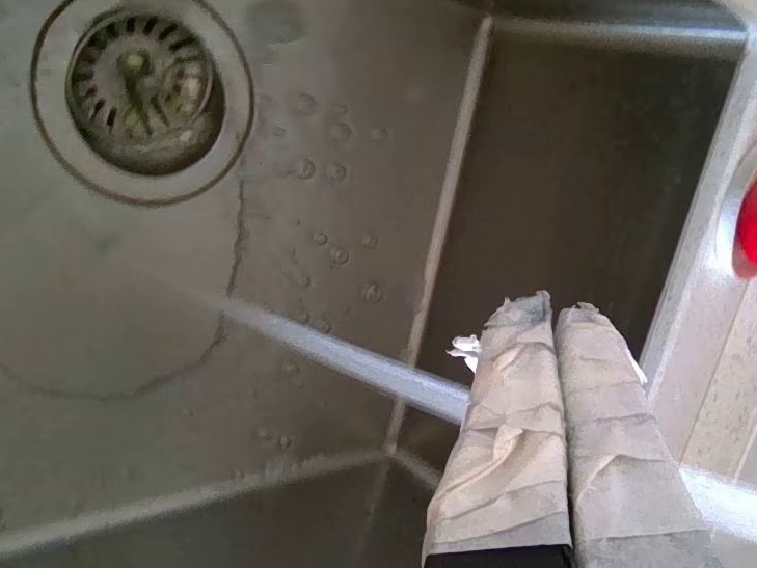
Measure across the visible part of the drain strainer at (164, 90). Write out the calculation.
Actual size ≈ 12.1 cm
Edge pixels: (31, 90), (251, 90)
Size in the image = 251 - 31 = 220 px
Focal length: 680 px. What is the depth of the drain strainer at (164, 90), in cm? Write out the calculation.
Depth = focal length × actual size / size in the image = 680 × 12.1 / 220 = 37.4 cm
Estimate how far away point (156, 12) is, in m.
0.374
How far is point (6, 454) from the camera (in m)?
0.393
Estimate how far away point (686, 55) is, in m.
0.446
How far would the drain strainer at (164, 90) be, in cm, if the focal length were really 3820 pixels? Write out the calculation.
Depth = focal length × actual size / size in the image = 3820 × 12.1 / 220 = 210.1 cm
